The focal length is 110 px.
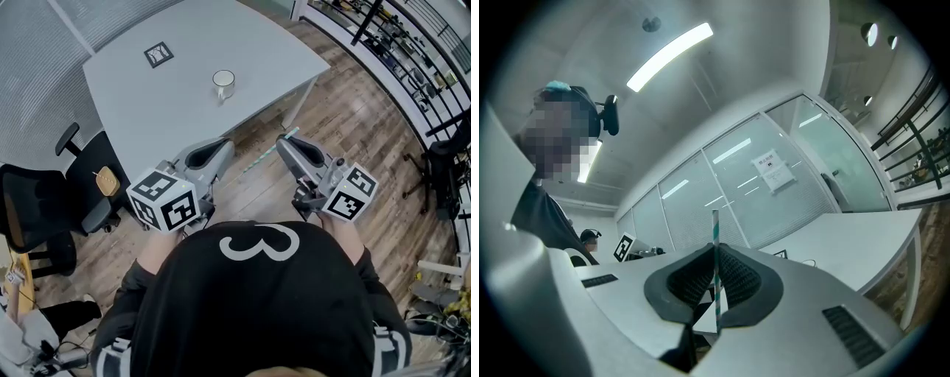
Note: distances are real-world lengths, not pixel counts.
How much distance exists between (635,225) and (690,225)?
1521 millimetres

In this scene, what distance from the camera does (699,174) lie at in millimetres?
1654

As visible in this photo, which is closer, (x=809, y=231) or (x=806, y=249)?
(x=806, y=249)

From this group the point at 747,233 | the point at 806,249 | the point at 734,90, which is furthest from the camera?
the point at 734,90

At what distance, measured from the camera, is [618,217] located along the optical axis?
97.97 inches

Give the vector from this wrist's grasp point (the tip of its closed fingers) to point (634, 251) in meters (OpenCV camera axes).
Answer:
(-0.152, 0.068, 0.063)

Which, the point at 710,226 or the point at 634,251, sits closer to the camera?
the point at 634,251

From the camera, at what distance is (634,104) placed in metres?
1.507

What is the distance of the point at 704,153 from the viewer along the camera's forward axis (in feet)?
5.566

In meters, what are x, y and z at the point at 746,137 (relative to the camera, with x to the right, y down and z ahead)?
(0.422, -0.734, 1.474)

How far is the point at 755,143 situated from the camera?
55.19 inches

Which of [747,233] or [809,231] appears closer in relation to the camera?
[809,231]

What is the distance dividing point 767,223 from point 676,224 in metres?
1.298

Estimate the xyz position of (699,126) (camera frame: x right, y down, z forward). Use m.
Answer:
(-0.321, -1.149, 1.872)

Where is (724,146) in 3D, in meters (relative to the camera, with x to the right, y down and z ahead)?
(0.123, -0.631, 1.580)

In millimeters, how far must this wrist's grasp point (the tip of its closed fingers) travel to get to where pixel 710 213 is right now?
1379

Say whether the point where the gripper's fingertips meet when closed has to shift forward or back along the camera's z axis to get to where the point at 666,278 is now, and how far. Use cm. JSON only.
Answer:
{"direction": "back", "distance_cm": 5.3}

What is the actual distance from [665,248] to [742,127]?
2319 mm

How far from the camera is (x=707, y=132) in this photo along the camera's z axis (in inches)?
69.11

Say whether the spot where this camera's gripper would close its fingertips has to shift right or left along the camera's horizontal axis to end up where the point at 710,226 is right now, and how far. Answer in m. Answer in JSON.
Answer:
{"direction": "left", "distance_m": 0.078}

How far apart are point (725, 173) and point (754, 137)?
0.650m

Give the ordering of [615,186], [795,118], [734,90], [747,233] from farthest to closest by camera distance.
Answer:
[615,186], [734,90], [795,118], [747,233]

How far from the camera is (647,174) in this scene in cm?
219.8

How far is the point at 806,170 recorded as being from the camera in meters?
1.090

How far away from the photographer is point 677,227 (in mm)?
1618

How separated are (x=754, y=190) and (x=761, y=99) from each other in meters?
1.542

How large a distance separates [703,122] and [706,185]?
47.49 inches
